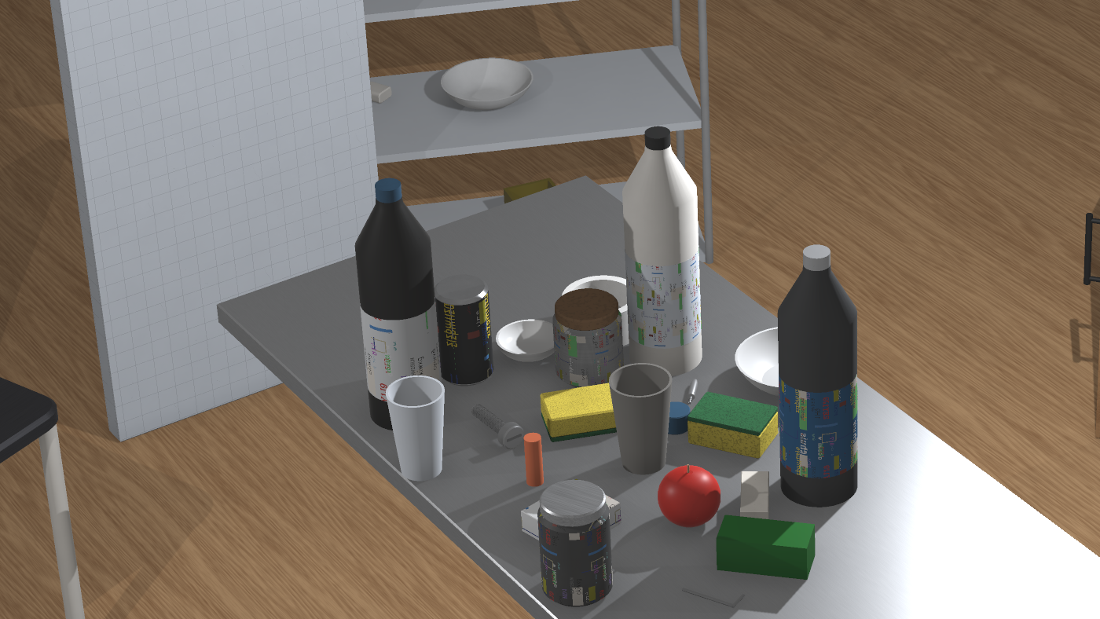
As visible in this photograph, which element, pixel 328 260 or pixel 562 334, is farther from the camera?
pixel 328 260

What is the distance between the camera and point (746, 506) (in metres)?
3.922

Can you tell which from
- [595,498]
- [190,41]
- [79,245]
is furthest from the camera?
[79,245]

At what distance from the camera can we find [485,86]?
6180 mm

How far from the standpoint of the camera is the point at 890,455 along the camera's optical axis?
4.050m

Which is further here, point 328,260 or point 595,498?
point 328,260

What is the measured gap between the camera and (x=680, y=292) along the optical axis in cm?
416.0

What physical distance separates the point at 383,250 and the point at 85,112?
1566mm

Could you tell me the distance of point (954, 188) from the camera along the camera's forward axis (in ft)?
20.897

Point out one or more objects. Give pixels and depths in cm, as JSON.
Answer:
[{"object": "jar", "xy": [587, 337], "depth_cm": 415.7}, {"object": "plug", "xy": [692, 390], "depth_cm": 417.0}]

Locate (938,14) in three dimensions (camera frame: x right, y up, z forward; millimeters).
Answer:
(772, 586, 6961)

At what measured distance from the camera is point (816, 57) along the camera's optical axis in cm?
683.0

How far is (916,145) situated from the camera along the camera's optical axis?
6513 mm

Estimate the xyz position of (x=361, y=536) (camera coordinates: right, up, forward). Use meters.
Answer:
(-0.298, -0.358, 5.530)

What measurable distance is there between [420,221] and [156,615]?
120.4cm

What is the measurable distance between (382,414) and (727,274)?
208.4cm

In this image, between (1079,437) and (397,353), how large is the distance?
1.895 meters

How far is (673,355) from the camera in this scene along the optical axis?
13.785 feet
